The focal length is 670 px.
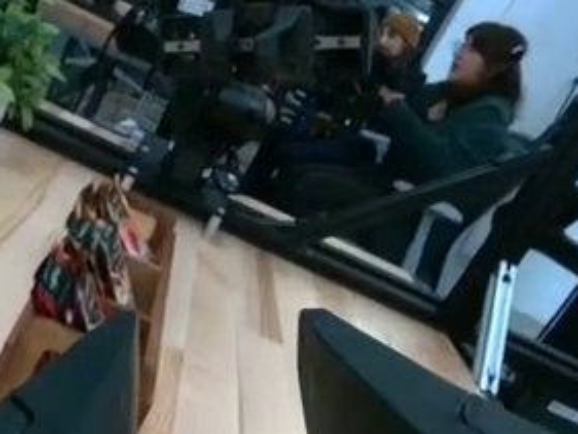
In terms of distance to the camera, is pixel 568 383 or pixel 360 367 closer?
pixel 360 367

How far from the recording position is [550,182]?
79.7cm

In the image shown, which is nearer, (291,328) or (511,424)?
(511,424)

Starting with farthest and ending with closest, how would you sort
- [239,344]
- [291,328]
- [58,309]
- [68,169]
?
[68,169]
[291,328]
[239,344]
[58,309]

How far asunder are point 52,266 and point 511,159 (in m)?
0.601

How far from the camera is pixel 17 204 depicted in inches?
21.67

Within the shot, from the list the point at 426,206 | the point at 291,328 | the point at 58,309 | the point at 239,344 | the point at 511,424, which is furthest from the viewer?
the point at 426,206

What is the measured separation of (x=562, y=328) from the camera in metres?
1.037

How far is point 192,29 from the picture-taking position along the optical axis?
60.9 centimetres

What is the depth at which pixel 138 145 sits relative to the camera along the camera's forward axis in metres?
0.775

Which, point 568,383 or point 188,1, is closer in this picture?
point 188,1

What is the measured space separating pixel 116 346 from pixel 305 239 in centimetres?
71.7

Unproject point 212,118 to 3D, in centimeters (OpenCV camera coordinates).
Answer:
(-8.4, -10.7, 72.2)

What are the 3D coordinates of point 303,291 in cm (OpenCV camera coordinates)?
(1.2, 7.8, 71.9)

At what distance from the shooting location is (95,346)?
8.7 cm

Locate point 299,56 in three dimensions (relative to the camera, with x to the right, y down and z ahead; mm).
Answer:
(6, -135, 576)

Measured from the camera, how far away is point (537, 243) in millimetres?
857

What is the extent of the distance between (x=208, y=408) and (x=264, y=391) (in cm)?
6.6

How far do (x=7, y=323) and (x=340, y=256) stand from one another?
496mm

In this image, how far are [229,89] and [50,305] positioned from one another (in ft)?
1.451

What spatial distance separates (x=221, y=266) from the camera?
2.187 feet

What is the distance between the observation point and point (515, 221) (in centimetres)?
81.2

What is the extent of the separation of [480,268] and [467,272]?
0.046ft
